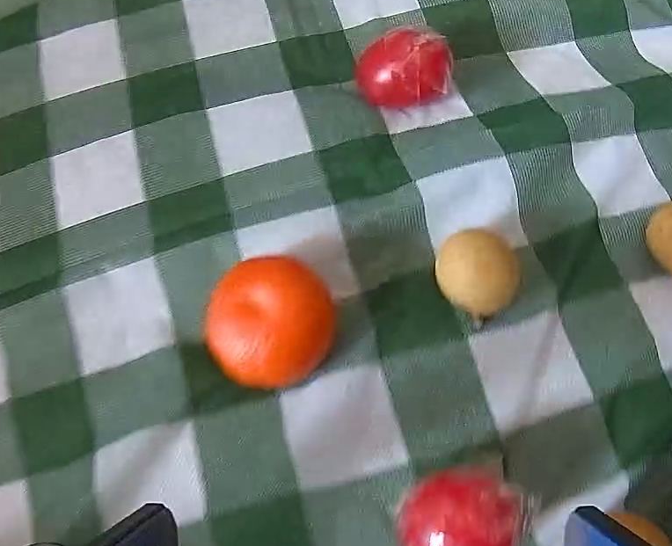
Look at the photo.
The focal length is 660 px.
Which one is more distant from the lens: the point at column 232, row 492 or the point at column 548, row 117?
point at column 548, row 117
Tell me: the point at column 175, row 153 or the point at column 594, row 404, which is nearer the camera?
point at column 594, row 404
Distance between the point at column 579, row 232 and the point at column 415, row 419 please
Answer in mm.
86
